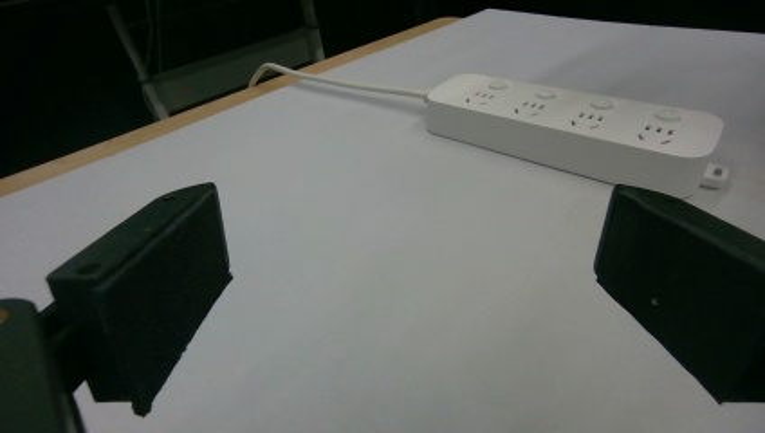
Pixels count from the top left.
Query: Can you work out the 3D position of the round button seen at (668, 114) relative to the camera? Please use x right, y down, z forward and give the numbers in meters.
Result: [0.196, -0.070, 0.266]
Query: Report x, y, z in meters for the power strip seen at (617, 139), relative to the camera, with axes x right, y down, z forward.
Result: [0.151, -0.050, 0.251]
